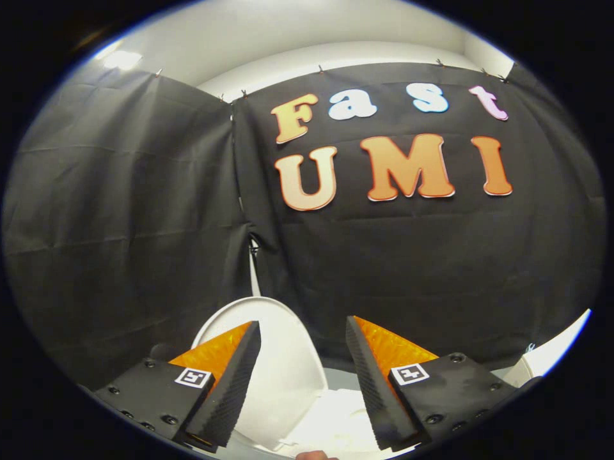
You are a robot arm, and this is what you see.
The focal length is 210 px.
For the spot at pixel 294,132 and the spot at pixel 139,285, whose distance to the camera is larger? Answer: The spot at pixel 294,132.
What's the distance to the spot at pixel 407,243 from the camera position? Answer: 0.924 m.
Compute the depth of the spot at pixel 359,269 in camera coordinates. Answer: 1.062 m.
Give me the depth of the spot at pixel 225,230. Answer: 1.180 m.
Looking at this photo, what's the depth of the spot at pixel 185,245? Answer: 0.903 m.
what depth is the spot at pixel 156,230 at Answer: 0.757 m.
